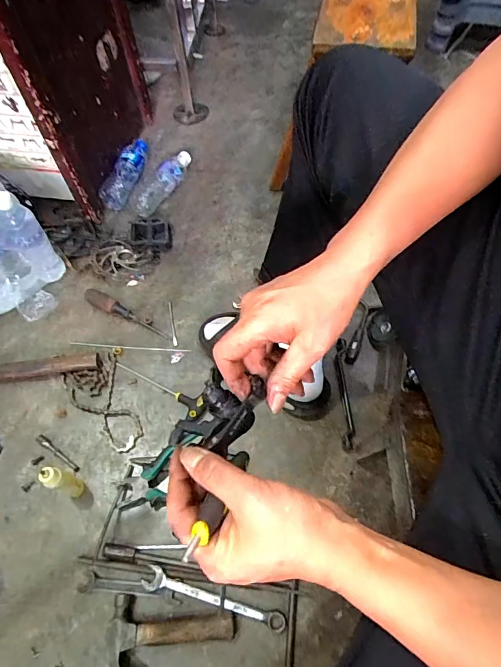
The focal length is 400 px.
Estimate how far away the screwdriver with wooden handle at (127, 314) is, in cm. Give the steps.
Edges: (84, 295), (169, 337)
Real span: about 19.6 cm
Span in pixels = sqrt((169 - 84)^2 + (337 - 295)^2) = 95 px
Distance from the camera = focal length * real span / span in pixels = 400 * 19.6 / 95 = 82.5 cm
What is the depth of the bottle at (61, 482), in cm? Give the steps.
Edges: (38, 472), (85, 490)
Real span: about 7.9 cm
Span in pixels = sqrt((85 - 38)^2 + (490 - 472)^2) = 50 px
Distance from the camera = focal length * real span / span in pixels = 400 * 7.9 / 50 = 63.2 cm
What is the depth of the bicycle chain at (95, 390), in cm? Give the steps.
Edges: (92, 352), (128, 452)
Real span: about 19.7 cm
Span in pixels = sqrt((128 - 92)^2 + (452 - 352)^2) = 106 px
Distance from the camera = focal length * real span / span in pixels = 400 * 19.7 / 106 = 74.3 cm
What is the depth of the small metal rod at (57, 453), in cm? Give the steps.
Edges: (37, 436), (79, 469)
Real span: about 9.3 cm
Span in pixels = sqrt((79 - 37)^2 + (469 - 436)^2) = 53 px
Distance from the camera = focal length * real span / span in pixels = 400 * 9.3 / 53 = 70.2 cm
